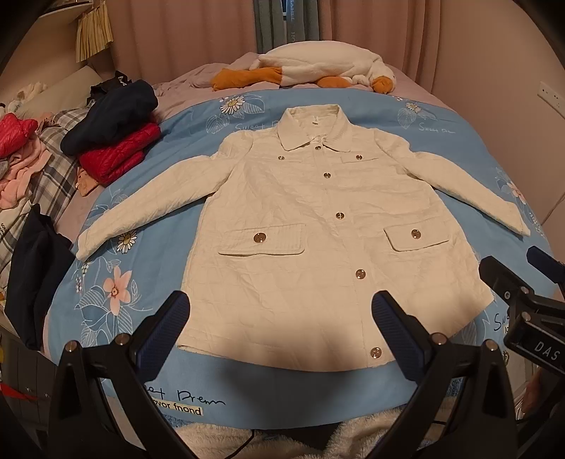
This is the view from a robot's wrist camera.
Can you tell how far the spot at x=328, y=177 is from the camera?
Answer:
about 41.7 cm
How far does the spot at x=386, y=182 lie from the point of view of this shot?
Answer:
about 40.7 cm
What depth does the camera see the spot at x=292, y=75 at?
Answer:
about 61.7 cm
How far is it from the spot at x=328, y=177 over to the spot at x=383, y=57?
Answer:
about 130.0 cm
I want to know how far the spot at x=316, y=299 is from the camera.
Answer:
about 26.0 cm
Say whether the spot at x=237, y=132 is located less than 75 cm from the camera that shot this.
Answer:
yes
